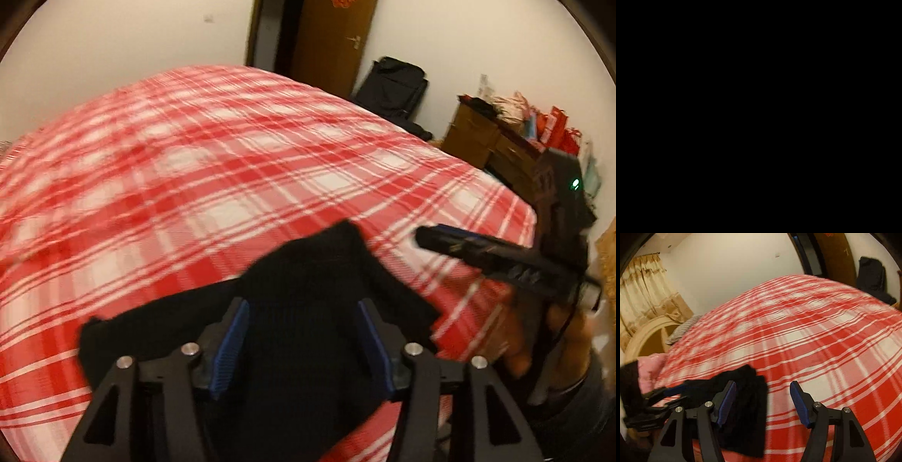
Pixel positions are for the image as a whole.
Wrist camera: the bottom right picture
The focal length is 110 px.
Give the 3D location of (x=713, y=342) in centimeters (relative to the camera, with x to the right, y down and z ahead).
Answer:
(-23.5, -5.8, 49.0)

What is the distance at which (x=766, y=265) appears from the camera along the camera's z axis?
1647mm

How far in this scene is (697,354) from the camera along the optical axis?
0.47 metres

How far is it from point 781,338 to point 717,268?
234.2 cm

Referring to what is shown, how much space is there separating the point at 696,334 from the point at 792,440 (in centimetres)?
91.3

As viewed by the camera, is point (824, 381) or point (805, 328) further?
point (805, 328)

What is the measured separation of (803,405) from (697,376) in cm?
39.0

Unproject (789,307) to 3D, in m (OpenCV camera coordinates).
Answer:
(0.114, -0.195, 0.416)

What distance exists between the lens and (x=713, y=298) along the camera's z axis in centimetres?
194.1

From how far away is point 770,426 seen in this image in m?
0.14

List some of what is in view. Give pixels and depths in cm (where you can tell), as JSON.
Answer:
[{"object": "bedspread", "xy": [814, 338], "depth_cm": 23.1}, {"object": "pink pillow", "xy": [650, 368]}, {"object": "pants", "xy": [747, 409]}, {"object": "headboard", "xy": [646, 333]}]

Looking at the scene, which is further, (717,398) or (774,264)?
(774,264)

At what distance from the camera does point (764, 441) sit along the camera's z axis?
0.391 ft

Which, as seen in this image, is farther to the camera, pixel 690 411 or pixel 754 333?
pixel 754 333

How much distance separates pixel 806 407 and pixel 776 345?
21.8 cm

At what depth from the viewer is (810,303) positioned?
0.38 meters

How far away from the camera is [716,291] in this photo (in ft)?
6.13

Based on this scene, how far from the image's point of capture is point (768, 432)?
0.13 m
